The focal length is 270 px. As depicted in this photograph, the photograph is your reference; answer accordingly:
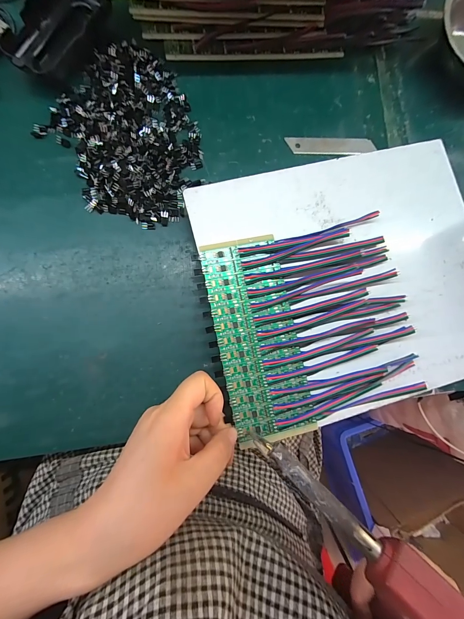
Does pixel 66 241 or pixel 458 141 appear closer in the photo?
pixel 66 241

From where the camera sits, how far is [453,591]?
0.15 m

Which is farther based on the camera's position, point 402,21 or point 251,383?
point 402,21

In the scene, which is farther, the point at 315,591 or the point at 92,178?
the point at 92,178

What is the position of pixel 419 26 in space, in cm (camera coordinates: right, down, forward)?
(21.3, -32.1, 31.0)

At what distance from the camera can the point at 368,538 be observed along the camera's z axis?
6.54 inches

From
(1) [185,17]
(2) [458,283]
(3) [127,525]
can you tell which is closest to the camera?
(3) [127,525]

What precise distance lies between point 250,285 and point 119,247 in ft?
0.42

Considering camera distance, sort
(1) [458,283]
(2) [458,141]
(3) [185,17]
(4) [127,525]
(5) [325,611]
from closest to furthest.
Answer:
1. (4) [127,525]
2. (5) [325,611]
3. (1) [458,283]
4. (3) [185,17]
5. (2) [458,141]

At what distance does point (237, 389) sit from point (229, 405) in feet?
0.04

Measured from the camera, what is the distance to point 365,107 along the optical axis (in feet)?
0.98

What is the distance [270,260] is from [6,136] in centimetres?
27.4

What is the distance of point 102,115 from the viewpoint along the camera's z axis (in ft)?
0.85

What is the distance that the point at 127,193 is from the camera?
9.95 inches

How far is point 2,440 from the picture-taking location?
0.733 ft

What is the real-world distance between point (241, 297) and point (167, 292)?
0.07 meters

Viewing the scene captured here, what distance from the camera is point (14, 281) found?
24.1 cm

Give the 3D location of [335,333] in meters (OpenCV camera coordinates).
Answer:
(0.087, 0.020, 0.231)

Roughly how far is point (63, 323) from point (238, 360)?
0.16 meters

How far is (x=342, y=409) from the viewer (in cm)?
22.6

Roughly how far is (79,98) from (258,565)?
16.43 inches

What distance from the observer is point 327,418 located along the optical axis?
0.23 meters

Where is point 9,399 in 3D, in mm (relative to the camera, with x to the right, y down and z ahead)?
(-187, 76, 230)
